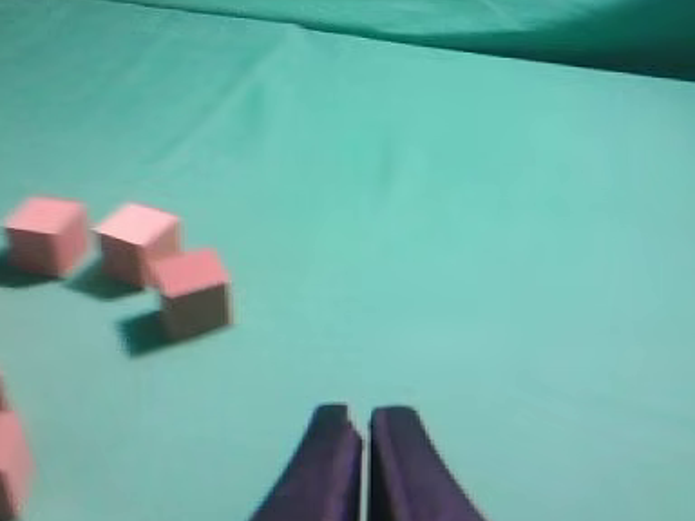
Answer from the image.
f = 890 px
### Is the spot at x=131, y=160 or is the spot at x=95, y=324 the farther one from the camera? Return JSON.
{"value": "spot at x=131, y=160"}

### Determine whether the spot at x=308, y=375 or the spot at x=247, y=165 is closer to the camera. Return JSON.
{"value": "spot at x=308, y=375"}

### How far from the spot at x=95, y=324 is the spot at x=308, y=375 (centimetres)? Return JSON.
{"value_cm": 10.9}

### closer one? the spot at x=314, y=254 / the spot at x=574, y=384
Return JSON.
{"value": "spot at x=574, y=384"}

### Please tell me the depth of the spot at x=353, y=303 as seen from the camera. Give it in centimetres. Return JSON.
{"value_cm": 43.7}

